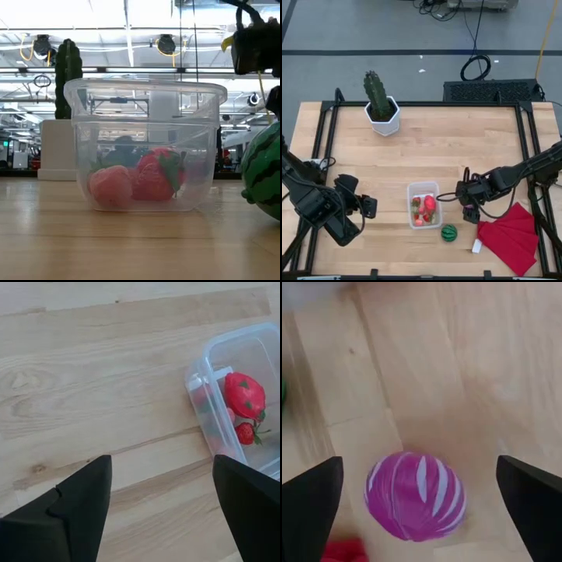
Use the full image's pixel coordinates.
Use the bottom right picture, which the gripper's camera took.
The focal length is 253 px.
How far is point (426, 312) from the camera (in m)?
0.153
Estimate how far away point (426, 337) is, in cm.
15.5
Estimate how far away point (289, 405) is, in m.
0.177
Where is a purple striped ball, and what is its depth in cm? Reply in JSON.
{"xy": [414, 497], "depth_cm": 11.7}
